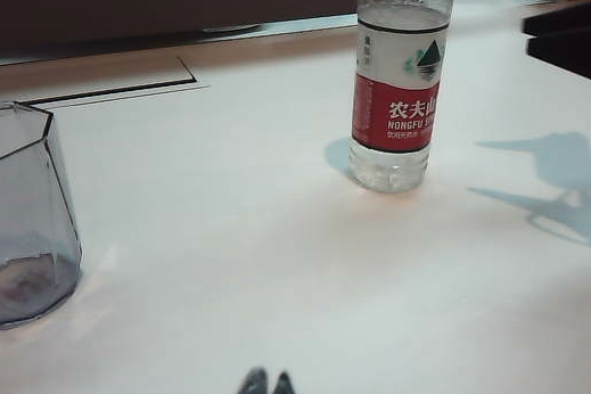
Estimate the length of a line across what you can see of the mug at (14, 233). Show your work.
Physical span ≈ 12.1 cm
Opposite edges: (14, 104), (14, 323)
Span in pixels = 323 - 104 = 219 px
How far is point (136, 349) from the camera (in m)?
0.276
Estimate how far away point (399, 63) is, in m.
0.350
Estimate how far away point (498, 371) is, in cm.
26.9
